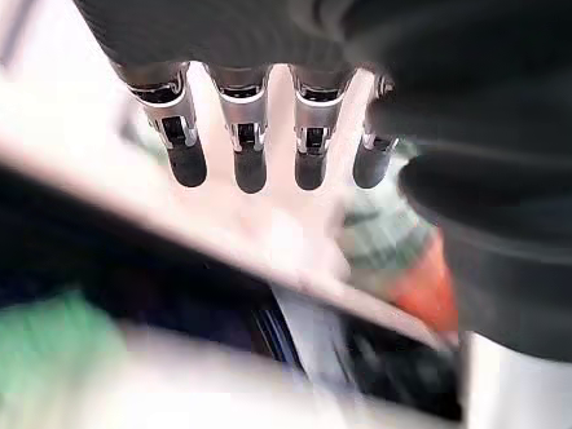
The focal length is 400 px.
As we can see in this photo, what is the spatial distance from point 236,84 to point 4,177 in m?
0.11

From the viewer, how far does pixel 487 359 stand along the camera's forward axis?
0.197 ft

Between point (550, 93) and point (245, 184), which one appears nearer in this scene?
point (550, 93)

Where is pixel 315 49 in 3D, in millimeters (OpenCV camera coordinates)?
(6, -32, 86)

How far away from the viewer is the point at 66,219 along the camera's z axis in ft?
0.59

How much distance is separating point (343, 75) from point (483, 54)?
0.259 ft

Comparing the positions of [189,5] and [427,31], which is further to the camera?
[189,5]

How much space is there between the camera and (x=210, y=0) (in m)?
0.07

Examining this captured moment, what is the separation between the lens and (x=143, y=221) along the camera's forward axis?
195 mm

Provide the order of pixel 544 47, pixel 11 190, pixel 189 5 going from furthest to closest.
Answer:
pixel 11 190 > pixel 189 5 > pixel 544 47

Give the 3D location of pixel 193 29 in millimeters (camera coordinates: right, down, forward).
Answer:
(-18, -34, 82)

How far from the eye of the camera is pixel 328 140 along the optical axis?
16.2 centimetres

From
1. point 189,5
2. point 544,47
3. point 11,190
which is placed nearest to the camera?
point 544,47

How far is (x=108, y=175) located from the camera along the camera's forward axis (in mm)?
216

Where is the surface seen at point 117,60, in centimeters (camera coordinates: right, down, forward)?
(-3.8, -3.5, 9.8)

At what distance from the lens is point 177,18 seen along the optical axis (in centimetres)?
7.9

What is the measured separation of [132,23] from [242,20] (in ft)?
0.07

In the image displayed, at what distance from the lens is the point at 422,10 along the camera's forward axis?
0.05 metres

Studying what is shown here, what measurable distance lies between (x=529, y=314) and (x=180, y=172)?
12.8cm

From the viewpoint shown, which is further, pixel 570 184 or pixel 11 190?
pixel 11 190

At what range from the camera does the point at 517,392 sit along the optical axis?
5.8 centimetres

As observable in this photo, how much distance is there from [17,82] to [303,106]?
0.17m

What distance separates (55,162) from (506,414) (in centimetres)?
18.2
